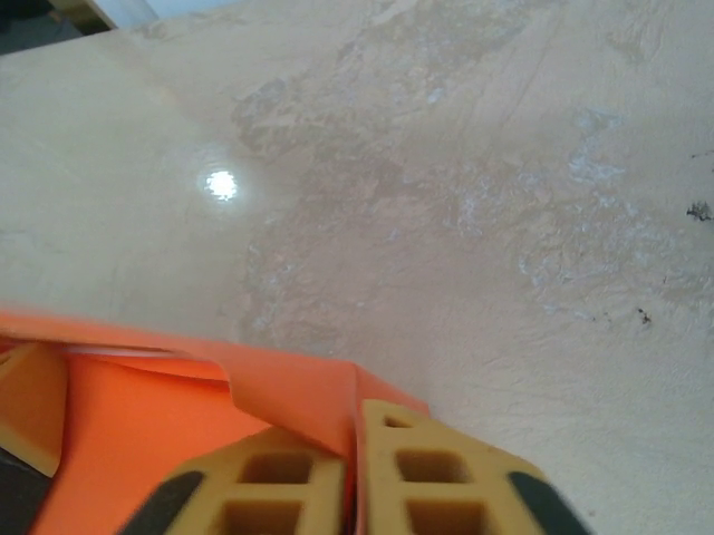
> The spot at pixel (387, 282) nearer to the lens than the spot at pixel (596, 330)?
No
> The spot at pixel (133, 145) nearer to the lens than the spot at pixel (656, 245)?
No
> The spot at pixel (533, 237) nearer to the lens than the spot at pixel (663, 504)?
No
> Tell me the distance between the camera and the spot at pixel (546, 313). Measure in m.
0.256 meters
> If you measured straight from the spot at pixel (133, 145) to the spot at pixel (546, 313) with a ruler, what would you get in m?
0.384 meters
